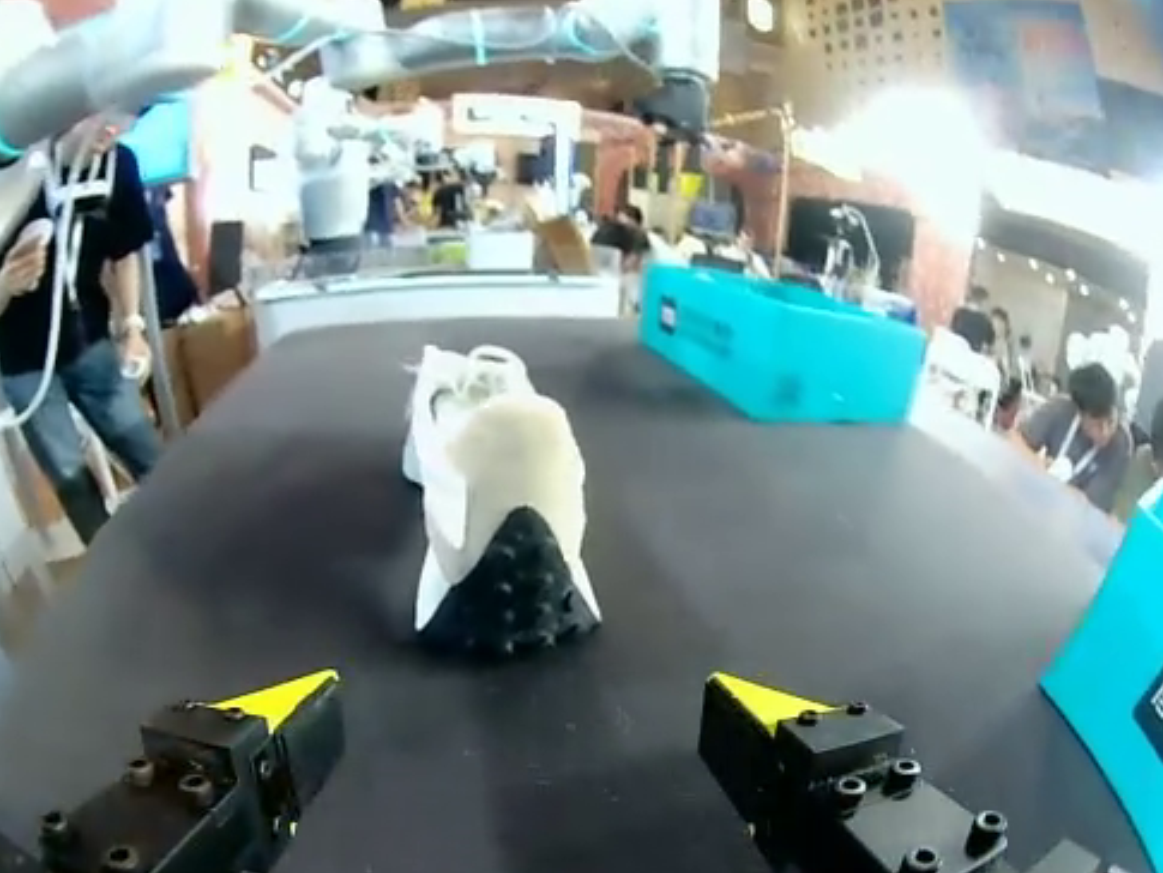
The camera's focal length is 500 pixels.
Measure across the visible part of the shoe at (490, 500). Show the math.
Real size ~ 7.1 cm
Edges: (422, 505), (580, 495)
Apparent size = sqrt((580 - 422)**2 + (505 - 495)**2) = 158 px
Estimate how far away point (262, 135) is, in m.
3.872
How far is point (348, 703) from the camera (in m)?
0.208
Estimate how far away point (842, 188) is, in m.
3.847
